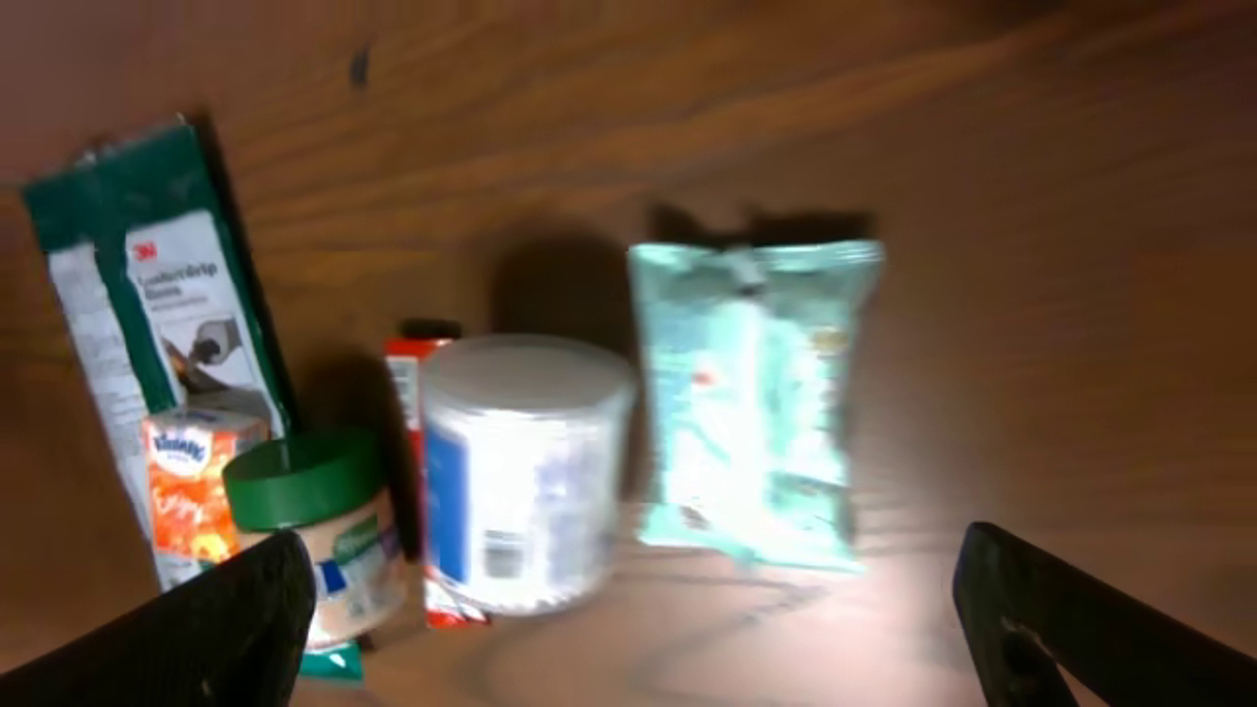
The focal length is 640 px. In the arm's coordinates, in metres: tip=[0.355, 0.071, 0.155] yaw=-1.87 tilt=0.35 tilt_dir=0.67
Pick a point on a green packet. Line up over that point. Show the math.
Green packet: at (749, 311)
Where the gripper would land: (738, 362)
Offset right in the picture ≈ 0.003 m
Offset up in the picture ≈ 0.019 m
Picture right, in the arm's axes = (cos(yaw), sin(yaw)) = (cos(-1.87), sin(-1.87)) = (-0.295, -0.956)
Picture up, in the arm's axes = (-sin(yaw), cos(yaw)) = (0.956, -0.295)
Move = offset right · picture right + offset up · picture up = 0.003 · (-0.295, -0.956) + 0.019 · (0.956, -0.295) = (0.017, -0.008) m
New position = tip + move = (0.355, 0.071) + (0.017, -0.008) = (0.372, 0.063) m
Distance to move = √(0.017² + (-0.008)²) = 0.019 m
Lined up to begin with (within 0.02 m)? 0.019 < 0.02, so yes
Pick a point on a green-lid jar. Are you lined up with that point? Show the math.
Green-lid jar: at (303, 482)
Where the gripper would land: (738, 362)
Offset right in the picture ≈ -0.173 m
Offset up in the picture ≈ -0.060 m
Picture right, in the arm's axes = (cos(yaw), sin(yaw)) = (cos(-1.87), sin(-1.87)) = (-0.295, -0.956)
Picture up, in the arm's axes = (-sin(yaw), cos(yaw)) = (0.956, -0.295)
Move = offset right · picture right + offset up · picture up = -0.173 · (-0.295, -0.956) + (-0.060) · (0.956, -0.295) = (-0.006, 0.183) m
New position = tip + move = (0.355, 0.071) + (-0.006, 0.183) = (0.349, 0.254) m
Distance to move = √((-0.006)² + 0.183²) = 0.183 m
Lined up (within 0.02 m)? 0.183 ≥ 0.02, so no
